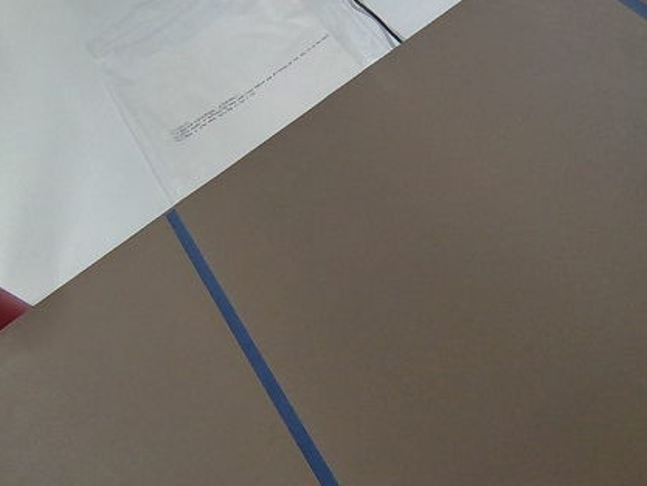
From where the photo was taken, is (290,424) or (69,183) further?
(69,183)

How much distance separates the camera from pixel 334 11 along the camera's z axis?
2.684ft

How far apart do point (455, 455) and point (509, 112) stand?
0.869 ft

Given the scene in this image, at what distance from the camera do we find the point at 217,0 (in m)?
0.89

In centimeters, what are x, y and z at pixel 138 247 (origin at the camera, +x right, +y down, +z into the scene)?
(-15.2, 0.4, 60.1)

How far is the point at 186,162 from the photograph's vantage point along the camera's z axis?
2.582ft

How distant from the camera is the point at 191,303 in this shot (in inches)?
22.10

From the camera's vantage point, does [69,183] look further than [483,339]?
Yes

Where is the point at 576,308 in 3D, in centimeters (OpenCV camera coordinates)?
(16.6, 4.3, 46.7)

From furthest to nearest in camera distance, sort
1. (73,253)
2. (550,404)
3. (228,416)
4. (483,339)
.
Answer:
(73,253)
(228,416)
(483,339)
(550,404)

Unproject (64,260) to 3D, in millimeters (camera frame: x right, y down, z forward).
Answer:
(-276, 18, 781)

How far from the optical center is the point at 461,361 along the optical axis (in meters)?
0.47

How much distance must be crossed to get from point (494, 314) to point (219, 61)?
1.637 feet

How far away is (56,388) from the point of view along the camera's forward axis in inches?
22.20

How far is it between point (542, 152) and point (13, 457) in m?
0.46

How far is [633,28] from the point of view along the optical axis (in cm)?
55.5

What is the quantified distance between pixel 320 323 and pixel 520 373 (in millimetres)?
145

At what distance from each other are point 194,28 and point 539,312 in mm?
586

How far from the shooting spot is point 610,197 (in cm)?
49.6

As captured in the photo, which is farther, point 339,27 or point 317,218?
point 339,27

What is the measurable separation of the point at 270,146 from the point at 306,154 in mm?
35

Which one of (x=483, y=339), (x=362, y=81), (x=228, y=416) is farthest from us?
(x=362, y=81)

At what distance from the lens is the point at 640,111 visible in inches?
20.48
